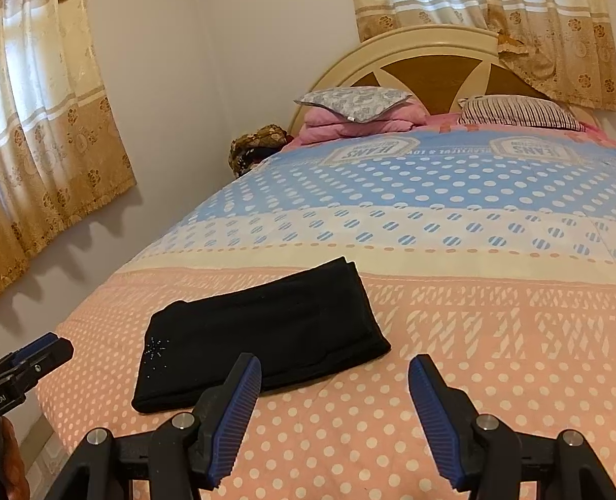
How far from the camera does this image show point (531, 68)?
1.10 m

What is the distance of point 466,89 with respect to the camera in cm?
136.1

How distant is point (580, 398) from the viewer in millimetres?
152

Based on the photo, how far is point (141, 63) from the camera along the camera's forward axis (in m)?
1.35

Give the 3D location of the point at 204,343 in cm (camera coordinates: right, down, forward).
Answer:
(-12.4, 10.8, 34.4)

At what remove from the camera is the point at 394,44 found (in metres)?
1.41

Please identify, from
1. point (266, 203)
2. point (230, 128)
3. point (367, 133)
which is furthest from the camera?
point (230, 128)

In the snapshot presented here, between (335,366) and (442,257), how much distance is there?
22.8 centimetres

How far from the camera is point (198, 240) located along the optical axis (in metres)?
0.69

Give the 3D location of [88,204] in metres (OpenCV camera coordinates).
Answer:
(-1.026, -0.234, 1.181)

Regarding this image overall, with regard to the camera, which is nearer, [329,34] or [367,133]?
[367,133]

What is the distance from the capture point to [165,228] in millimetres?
1643

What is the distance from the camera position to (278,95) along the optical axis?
1.85m

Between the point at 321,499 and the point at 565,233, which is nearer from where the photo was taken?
the point at 321,499

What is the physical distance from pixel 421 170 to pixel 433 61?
1110 millimetres

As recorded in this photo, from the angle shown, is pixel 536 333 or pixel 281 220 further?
pixel 281 220

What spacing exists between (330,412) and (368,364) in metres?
0.06

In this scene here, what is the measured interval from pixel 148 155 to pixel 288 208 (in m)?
1.24

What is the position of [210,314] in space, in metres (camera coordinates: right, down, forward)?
(-0.130, 0.084, 0.395)

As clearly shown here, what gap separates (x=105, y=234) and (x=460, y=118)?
1.82 m

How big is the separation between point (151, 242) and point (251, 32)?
4.856 ft

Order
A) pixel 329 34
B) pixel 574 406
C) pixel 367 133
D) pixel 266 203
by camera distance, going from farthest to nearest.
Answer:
pixel 329 34 > pixel 367 133 > pixel 266 203 > pixel 574 406

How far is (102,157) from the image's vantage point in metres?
1.21
